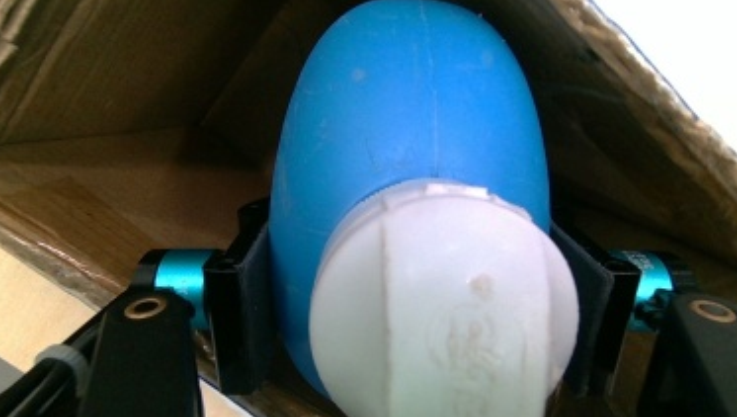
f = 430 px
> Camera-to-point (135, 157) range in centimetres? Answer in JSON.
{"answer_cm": 13.4}
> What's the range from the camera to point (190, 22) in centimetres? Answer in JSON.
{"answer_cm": 13.3}
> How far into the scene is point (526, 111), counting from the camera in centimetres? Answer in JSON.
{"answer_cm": 8.0}
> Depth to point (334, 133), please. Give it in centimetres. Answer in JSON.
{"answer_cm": 7.3}
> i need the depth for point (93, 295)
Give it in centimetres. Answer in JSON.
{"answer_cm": 6.6}
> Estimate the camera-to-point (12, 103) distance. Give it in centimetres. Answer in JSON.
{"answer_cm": 7.9}
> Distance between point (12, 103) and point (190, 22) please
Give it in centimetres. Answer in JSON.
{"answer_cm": 6.8}
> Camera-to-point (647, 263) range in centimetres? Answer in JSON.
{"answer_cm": 8.2}
